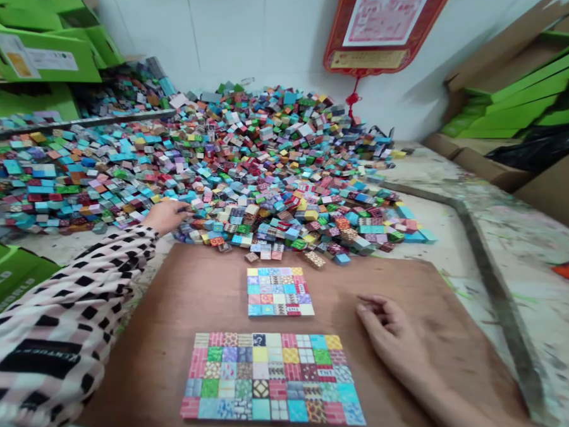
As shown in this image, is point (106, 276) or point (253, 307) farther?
point (253, 307)

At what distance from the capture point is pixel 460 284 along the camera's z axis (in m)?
0.446

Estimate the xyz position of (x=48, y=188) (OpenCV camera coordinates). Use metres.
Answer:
(-0.534, -0.076, 0.350)

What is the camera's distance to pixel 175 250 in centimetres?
40.2

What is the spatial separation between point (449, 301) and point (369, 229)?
0.194 meters

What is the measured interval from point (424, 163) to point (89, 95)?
1.269 meters

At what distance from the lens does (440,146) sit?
1050 millimetres

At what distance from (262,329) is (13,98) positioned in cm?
99.7

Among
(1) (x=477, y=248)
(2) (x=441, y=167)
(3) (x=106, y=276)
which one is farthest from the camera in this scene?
(2) (x=441, y=167)

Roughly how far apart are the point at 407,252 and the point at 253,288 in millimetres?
348

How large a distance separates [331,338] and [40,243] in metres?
0.668

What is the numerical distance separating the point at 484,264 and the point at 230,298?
19.60 inches

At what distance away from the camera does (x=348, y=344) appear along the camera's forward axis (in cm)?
31.4

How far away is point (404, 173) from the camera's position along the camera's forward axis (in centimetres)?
83.9

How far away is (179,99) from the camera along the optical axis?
2.491 ft

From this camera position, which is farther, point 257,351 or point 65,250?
point 65,250

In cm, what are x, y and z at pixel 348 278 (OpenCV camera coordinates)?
(11.2, 16.2, 40.8)

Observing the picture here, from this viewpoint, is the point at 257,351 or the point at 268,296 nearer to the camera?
the point at 257,351

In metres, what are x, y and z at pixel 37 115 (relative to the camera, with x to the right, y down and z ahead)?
(-0.682, -0.363, 0.425)

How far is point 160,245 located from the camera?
40.3 cm

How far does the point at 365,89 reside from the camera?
1038 mm

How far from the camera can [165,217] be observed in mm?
327

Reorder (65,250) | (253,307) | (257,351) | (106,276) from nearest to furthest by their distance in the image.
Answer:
(106,276) → (257,351) → (253,307) → (65,250)
